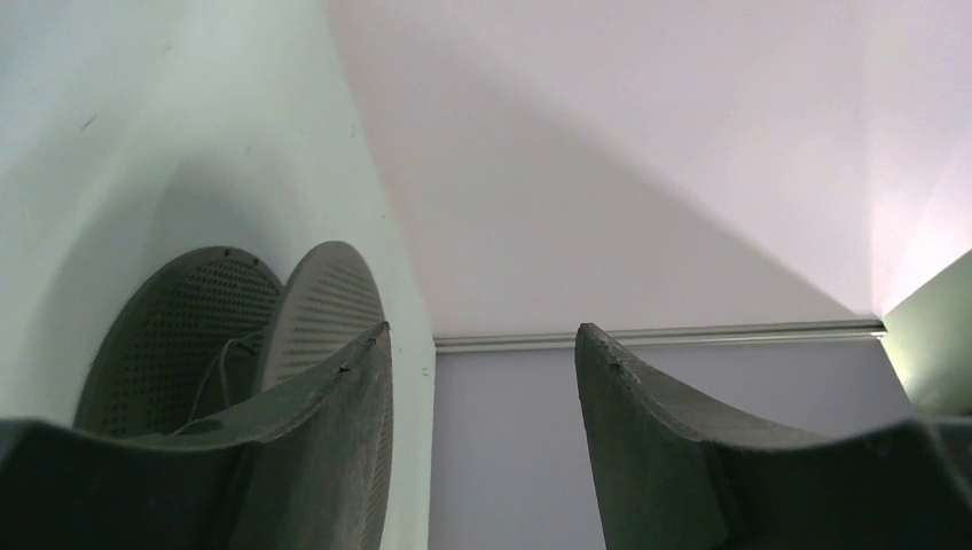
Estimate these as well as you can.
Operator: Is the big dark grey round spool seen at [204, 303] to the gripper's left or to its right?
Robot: To bring the tool in line with the big dark grey round spool seen at [204, 303], nudge it left.
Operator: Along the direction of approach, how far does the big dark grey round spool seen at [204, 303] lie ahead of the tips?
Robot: Looking down the gripper's axis, the fingertips are behind the big dark grey round spool seen at [204, 303] by 6.4 cm.
